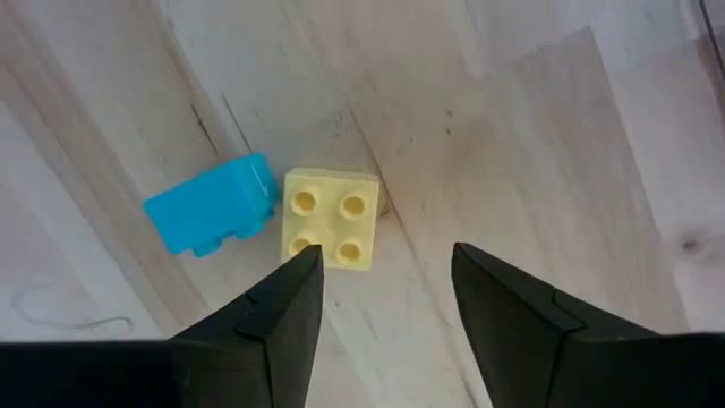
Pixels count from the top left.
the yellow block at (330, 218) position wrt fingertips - 2.1 cm left, then 0.7 cm up, then 1.9 cm forward
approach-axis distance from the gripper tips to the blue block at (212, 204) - 1.0 cm
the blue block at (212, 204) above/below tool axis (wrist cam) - 1.5 cm up
